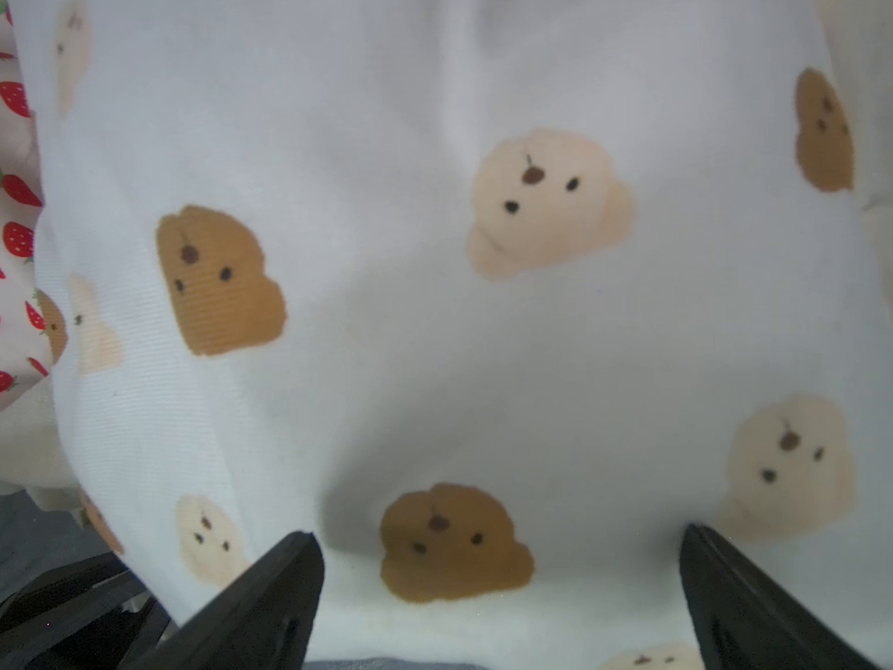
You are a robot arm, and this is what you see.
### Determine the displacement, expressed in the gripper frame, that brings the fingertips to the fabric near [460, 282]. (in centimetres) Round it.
left: 1 cm, up: 6 cm, forward: 2 cm

